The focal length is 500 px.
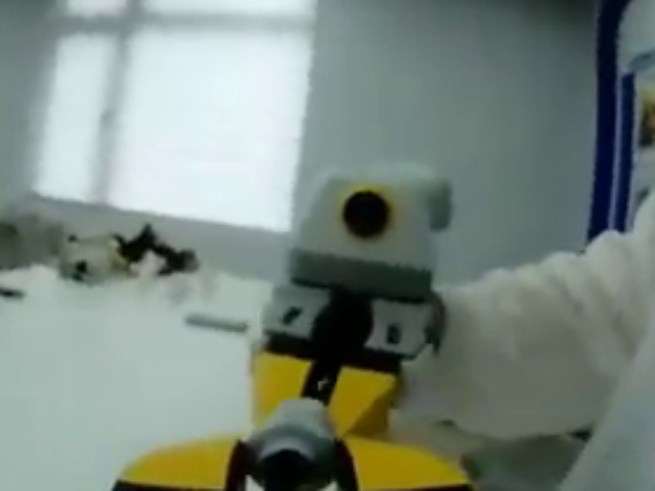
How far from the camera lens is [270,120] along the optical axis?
8.298ft

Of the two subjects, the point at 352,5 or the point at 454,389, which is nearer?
the point at 454,389

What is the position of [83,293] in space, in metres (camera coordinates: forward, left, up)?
(1.417, 0.762, -0.159)

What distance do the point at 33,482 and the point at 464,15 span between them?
272.2cm

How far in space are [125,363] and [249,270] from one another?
167.6cm

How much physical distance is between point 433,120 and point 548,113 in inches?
25.93

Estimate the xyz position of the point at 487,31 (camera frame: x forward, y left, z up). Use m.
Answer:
(2.427, -0.894, 1.148)

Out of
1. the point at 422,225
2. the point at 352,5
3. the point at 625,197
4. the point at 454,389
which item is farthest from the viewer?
the point at 352,5

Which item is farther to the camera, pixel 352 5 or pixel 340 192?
pixel 352 5

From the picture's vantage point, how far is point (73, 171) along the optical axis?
8.430 feet

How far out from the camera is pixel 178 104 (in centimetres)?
253.0

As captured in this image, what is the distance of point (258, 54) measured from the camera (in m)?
2.50

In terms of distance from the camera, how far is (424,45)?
245.3 centimetres

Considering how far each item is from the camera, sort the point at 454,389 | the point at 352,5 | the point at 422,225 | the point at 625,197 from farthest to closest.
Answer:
1. the point at 352,5
2. the point at 625,197
3. the point at 454,389
4. the point at 422,225

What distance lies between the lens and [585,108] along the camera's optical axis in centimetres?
242.6

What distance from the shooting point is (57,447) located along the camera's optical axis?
57.2 cm

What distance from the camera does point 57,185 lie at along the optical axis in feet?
8.45

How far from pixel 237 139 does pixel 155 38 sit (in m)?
0.78

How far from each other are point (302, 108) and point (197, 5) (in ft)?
2.83

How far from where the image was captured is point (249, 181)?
256.3 centimetres

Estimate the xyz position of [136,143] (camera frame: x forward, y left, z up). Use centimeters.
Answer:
(255.4, 105.0, 55.8)

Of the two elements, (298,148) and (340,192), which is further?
(298,148)

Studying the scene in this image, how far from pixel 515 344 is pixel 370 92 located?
2325mm
